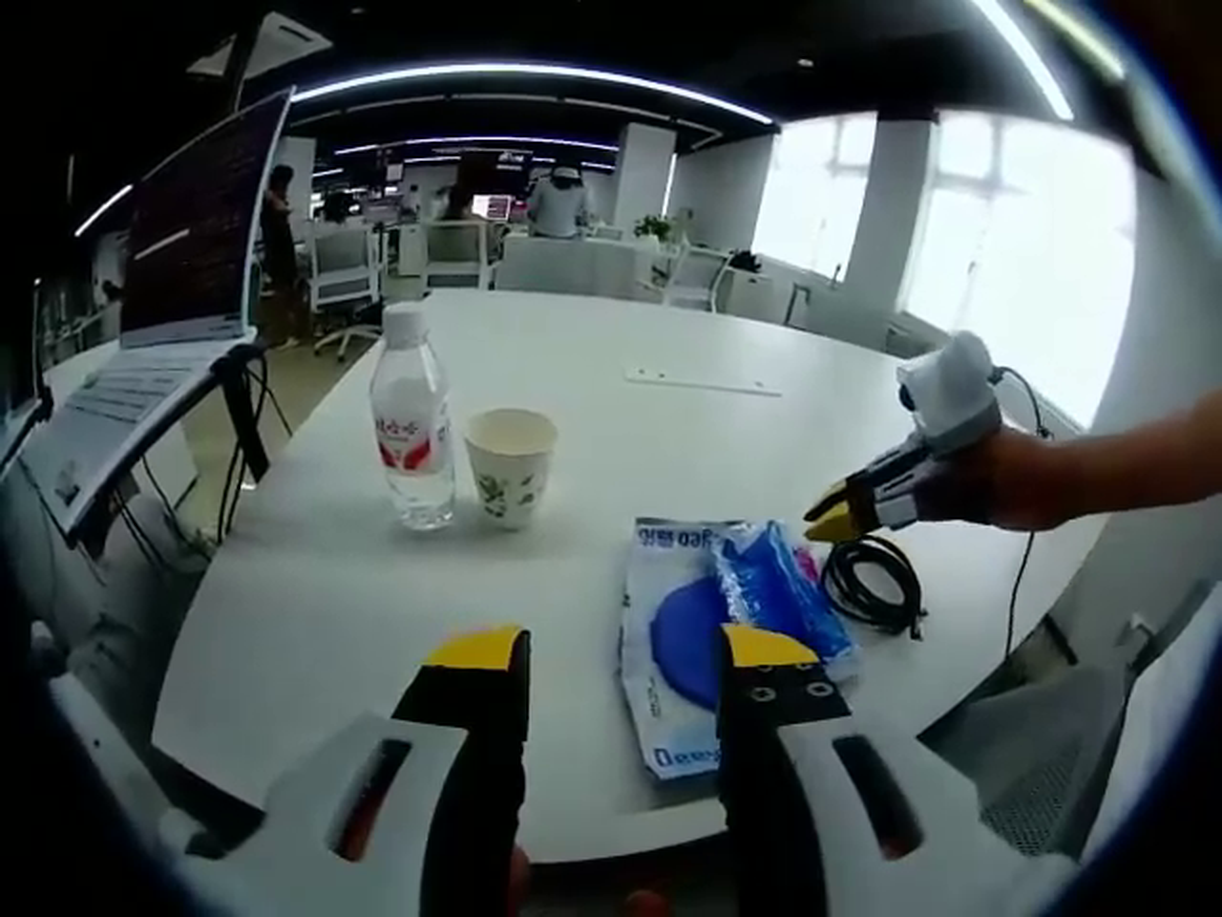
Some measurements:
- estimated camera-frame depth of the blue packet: 26.7cm
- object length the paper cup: 9.6cm
